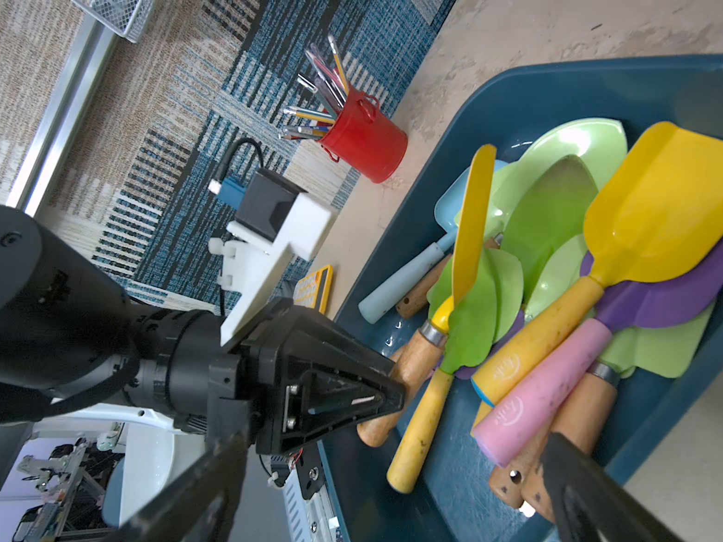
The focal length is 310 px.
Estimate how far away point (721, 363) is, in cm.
12.0
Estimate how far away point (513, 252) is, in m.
0.263
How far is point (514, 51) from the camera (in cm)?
38.1
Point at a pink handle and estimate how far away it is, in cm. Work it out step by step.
Location: (527, 407)
Edge pixels: (484, 453), (606, 328)
Size in the image = √((606 - 484)² + (453 - 328)²) = 175 px
True size ≈ 10.4 cm
Depth = focal length × true size / size in the image = 310 × 10.4 / 175 = 18.4 cm
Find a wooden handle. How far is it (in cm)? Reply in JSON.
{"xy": [419, 356], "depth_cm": 20.3}
